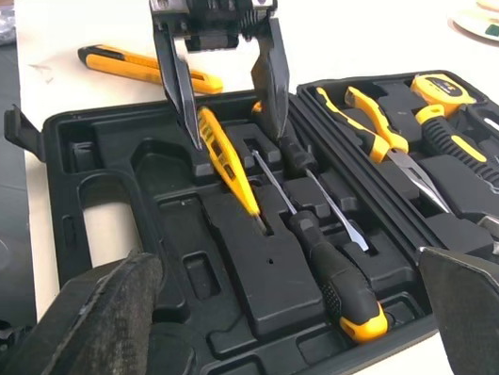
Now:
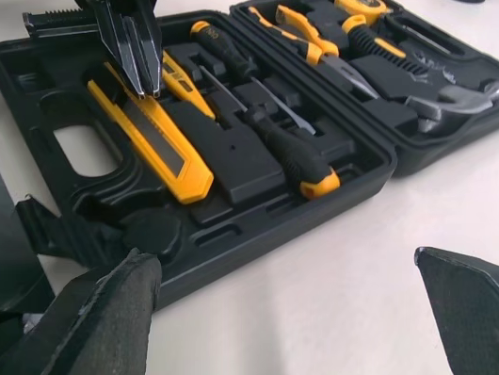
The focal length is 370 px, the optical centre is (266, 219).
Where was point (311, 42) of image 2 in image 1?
[378, 135]
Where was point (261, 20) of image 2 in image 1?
[327, 103]
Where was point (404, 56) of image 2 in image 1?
[484, 159]
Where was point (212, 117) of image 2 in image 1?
[255, 215]
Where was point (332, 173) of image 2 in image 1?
[380, 313]
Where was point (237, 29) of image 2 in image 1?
[300, 112]
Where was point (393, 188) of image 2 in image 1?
hidden
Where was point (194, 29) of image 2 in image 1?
[255, 108]
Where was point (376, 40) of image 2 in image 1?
[452, 137]
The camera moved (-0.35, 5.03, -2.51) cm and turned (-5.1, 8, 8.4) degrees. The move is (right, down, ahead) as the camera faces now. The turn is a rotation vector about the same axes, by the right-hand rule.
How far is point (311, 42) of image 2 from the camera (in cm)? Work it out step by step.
Match in image 1: (378, 135)
Lens distortion: small
Without the rotation = (378, 135) rotated by (5.1, -8, -8.4) degrees = (310, 91)
Disparity in y = 91 − 42 = 49 px
Pixels from centre = 91 − 219 = -128 px
Depth = (focal length × move down − pixels from centre × move ahead) / disparity = (370 × 5.03 − (-128) × (-2.51)) / 49 = (1861.1 − 321.28) / 49 = 1539.82 / 49 = 31.4 cm
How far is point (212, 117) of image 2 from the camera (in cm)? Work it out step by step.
Match in image 1: (255, 215)
Lens distortion: small
Without the rotation = (255, 215) rotated by (5.1, -8, -8.4) degrees = (200, 187)
Disparity in y = 187 − 117 = 70 px
Pixels from centre = 187 − 219 = -32 px
Depth = (focal length × move down − pixels from centre × move ahead) / disparity = (370 × 5.03 − (-32) × (-2.51)) / 70 = (1861.1 − 80.32) / 70 = 1780.78 / 70 = 25.4 cm
